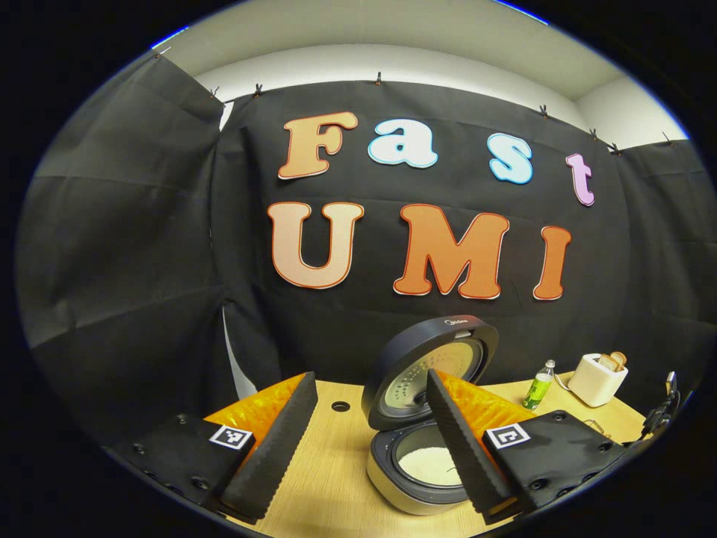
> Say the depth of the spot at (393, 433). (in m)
approx. 0.320 m
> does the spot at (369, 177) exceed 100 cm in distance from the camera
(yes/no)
no
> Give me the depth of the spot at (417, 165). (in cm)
approx. 69.2 cm
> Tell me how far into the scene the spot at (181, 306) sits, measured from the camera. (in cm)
approx. 62.7 cm
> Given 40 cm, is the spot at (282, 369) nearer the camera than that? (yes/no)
no
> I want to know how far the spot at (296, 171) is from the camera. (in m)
approx. 0.741 m
